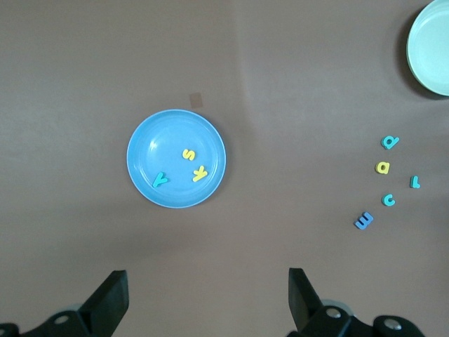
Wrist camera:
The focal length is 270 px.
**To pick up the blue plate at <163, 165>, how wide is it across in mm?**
roughly 196 millimeters

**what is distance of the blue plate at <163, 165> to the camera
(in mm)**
roughly 562 millimeters

